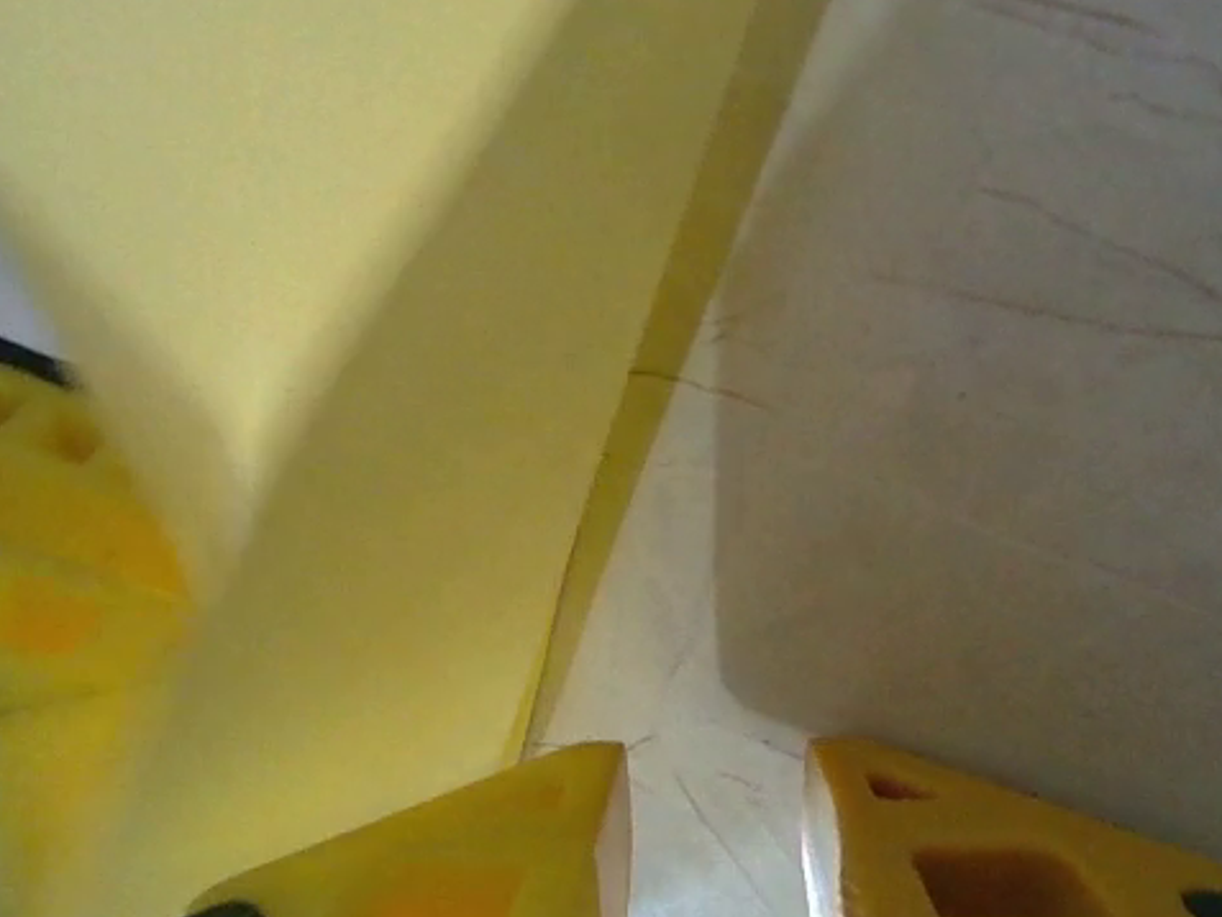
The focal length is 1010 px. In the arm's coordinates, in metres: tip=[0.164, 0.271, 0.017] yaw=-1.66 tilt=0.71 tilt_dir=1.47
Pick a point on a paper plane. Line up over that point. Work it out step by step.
Paper plane: pixel (277, 183)
Spot straight below the gripper: (768, 745)
Error right in the picture ≈ -0.067 m
Error up in the picture ≈ 0.046 m
Picture right, in the arm's axes = (cos(yaw), sin(yaw)) = (cos(-1.66), sin(-1.66)) = (-0.089, -0.996)
Picture up, in the arm's axes = (-sin(yaw), cos(yaw)) = (0.996, -0.089)
Move = error right · picture right + error up · picture up = -0.067 · (-0.089, -0.996) + 0.046 · (0.996, -0.089) = (0.052, 0.063) m
Target = tip + move = (0.164, 0.271) + (0.052, 0.063) = (0.216, 0.334) m
Length of the move = √(0.052² + 0.063²) = 0.082 m
Lined up already (within 0.02 m)? 0.082 ≥ 0.02, so no
